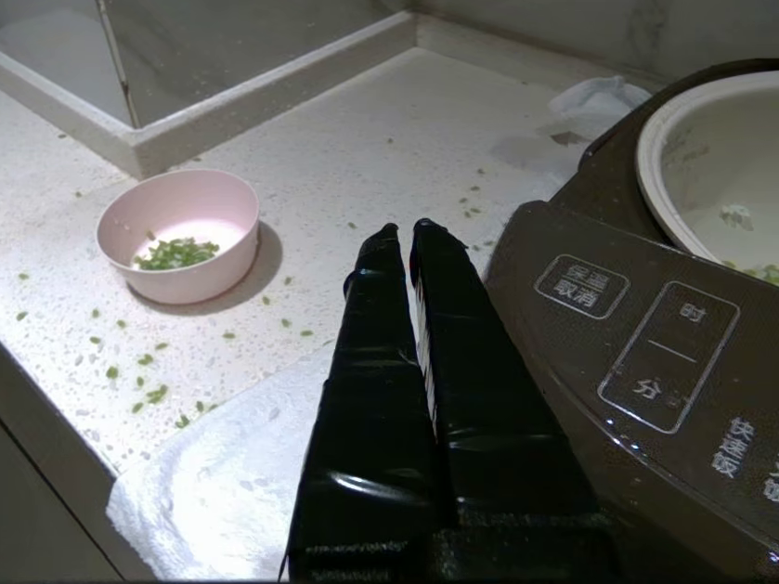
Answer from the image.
Edge to edge, the bowl at <189, 203> spans 120 mm.
Of the white cloth at <201, 505> and the bowl at <189, 203>, the shallower in depth is the white cloth.
